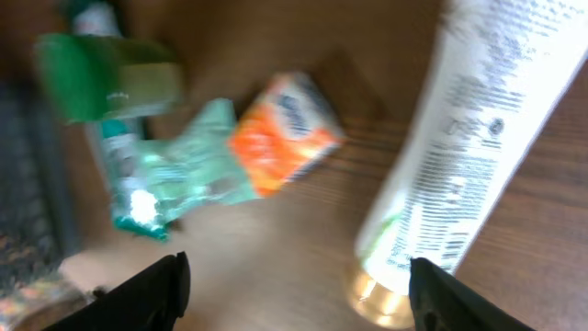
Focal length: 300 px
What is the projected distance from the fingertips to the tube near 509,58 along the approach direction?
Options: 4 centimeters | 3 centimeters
4 centimeters

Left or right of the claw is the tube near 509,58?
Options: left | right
right

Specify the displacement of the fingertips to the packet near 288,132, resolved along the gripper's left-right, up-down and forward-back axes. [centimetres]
Left 0 centimeters, up 1 centimeter, forward 11 centimeters.

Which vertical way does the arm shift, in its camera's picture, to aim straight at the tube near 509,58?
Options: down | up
up

